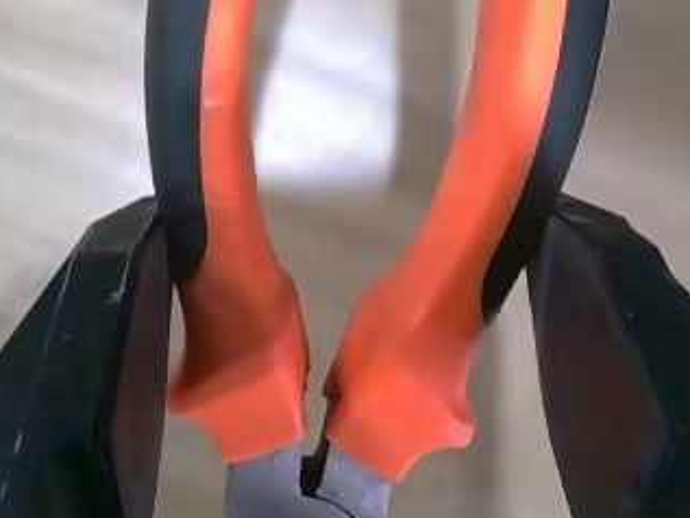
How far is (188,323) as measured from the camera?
0.382 ft

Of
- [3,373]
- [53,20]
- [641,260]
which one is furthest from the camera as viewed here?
[53,20]

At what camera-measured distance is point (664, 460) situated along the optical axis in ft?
0.28

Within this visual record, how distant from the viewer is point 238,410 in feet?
0.39

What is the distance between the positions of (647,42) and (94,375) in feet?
0.48

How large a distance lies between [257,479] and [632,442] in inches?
2.03

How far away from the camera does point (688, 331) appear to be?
96mm

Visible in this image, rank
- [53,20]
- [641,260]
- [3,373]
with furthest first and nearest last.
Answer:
[53,20] → [641,260] → [3,373]

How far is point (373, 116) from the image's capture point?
18.3 cm

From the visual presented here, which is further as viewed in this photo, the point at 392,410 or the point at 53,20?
the point at 53,20

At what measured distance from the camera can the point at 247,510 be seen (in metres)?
0.12

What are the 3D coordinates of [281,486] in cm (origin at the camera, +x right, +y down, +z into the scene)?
(-0.9, 3.1, 12.1)

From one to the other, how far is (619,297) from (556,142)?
0.02 metres

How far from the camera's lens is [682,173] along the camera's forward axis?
0.617 ft

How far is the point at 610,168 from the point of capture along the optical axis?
18.7 centimetres

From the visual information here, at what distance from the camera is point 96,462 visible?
0.263 ft

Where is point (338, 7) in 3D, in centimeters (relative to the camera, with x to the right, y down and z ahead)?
(-0.2, -5.4, 18.2)

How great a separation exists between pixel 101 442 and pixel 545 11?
0.07m

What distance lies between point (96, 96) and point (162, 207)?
0.260 ft

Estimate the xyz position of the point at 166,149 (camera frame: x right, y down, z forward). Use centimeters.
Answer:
(-2.3, -1.4, 10.9)

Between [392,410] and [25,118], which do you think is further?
[25,118]

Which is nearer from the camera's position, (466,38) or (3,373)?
(3,373)

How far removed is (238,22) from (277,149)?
7.7 centimetres
